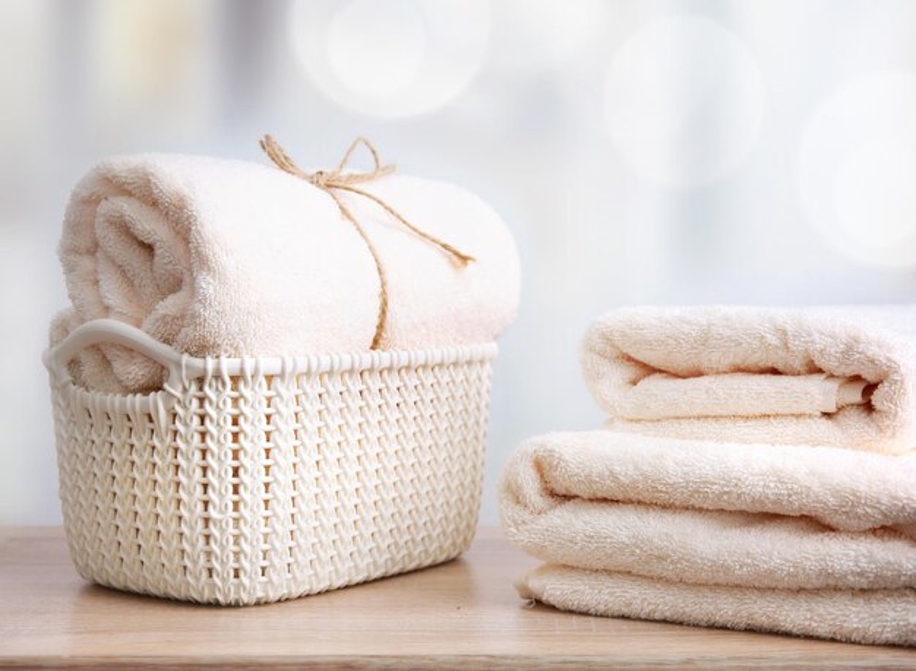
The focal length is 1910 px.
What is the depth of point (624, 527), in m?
1.018
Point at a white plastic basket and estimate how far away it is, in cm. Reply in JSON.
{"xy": [269, 469], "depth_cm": 103.8}
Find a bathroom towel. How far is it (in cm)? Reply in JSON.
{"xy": [271, 265], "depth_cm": 101.7}
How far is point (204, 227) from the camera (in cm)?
100.1
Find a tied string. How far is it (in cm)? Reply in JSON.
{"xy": [353, 186], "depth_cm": 113.5}
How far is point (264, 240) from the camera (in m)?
1.021
